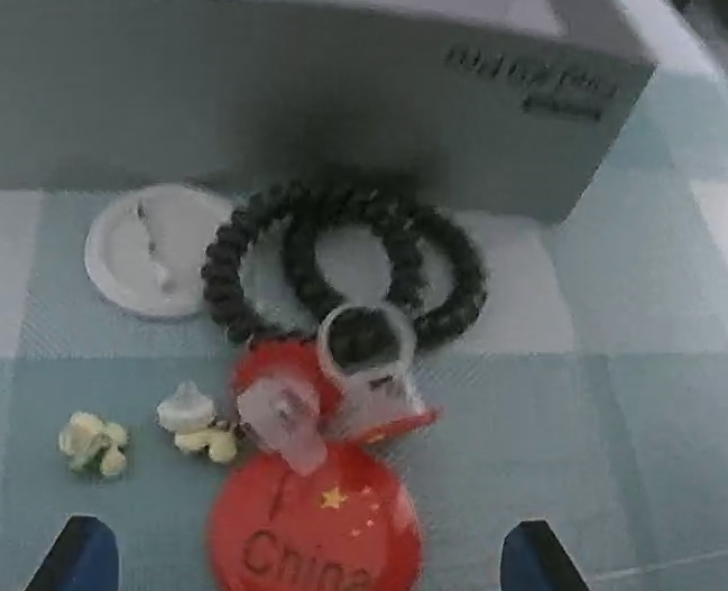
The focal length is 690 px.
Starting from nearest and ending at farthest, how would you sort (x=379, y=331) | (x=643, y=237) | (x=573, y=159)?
(x=379, y=331)
(x=573, y=159)
(x=643, y=237)

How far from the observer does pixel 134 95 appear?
0.153m

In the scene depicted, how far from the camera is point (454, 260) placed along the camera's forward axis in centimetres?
18.2

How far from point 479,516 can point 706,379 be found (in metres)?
0.088

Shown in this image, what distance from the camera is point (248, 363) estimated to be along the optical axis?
0.143 m

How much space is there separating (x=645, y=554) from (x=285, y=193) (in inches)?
4.98

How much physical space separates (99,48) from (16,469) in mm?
95

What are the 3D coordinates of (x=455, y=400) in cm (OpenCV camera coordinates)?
(2.2, 2.5, 16.4)

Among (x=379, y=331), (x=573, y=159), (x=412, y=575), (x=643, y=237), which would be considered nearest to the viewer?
(x=412, y=575)

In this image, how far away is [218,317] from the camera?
0.152 meters

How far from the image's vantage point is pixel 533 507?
151 millimetres

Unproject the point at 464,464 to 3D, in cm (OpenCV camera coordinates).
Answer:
(2.3, 3.8, 15.4)

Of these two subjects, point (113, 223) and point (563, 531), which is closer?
point (563, 531)

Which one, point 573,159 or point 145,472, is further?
point 573,159

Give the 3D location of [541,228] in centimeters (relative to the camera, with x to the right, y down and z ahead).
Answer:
(5.4, -2.1, 20.5)

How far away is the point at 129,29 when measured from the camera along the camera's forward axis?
13.8 centimetres

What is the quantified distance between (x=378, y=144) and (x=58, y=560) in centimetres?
12.6

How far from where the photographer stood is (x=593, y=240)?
0.682 ft

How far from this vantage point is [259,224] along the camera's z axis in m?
0.168

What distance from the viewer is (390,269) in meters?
0.166

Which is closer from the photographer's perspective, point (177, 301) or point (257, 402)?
point (257, 402)

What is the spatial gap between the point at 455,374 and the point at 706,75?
0.231 meters

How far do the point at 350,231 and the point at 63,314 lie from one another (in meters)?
0.078
